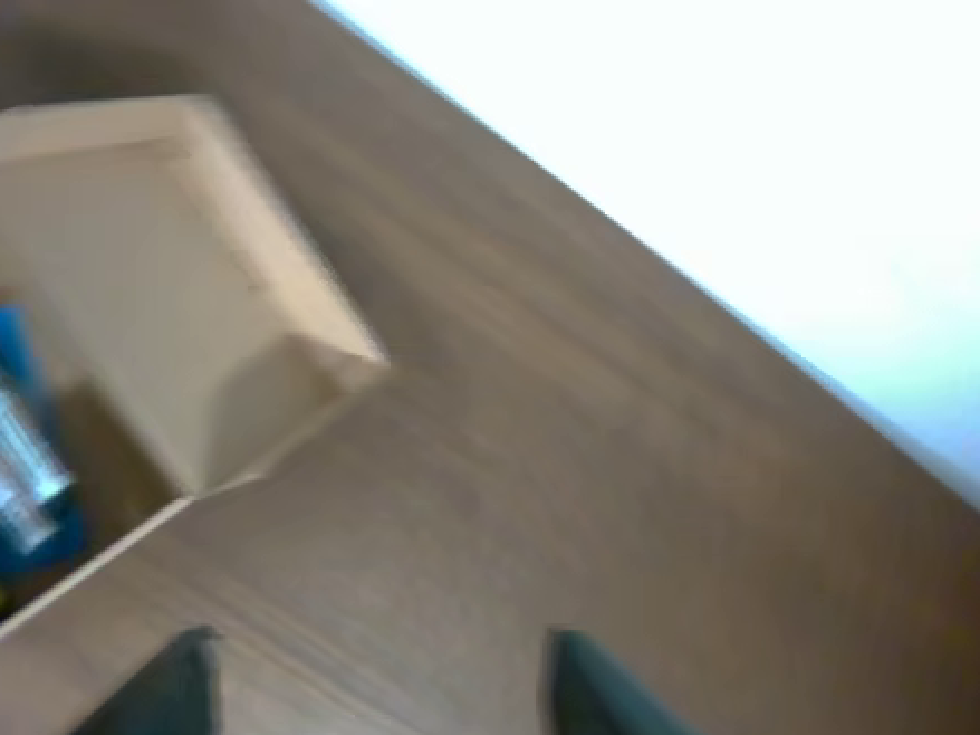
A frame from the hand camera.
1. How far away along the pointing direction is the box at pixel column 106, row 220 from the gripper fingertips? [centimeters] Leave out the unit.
32.8
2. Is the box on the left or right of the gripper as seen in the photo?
left
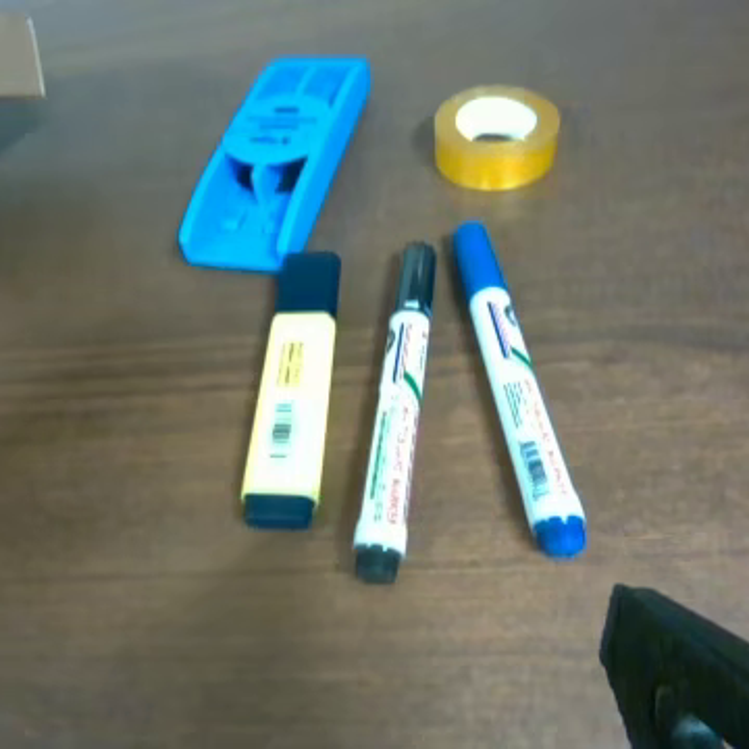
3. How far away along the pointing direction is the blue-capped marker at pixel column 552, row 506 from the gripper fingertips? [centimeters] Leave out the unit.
9.5
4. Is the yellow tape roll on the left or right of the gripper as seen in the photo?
right
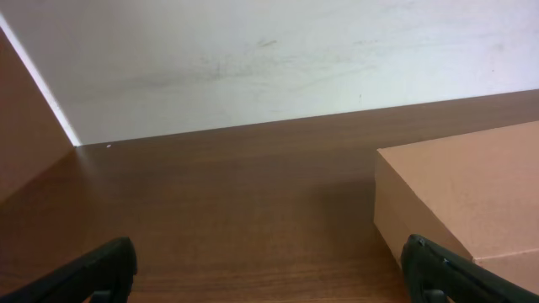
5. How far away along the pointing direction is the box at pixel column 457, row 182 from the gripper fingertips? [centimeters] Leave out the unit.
10.8
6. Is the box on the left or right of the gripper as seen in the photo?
right
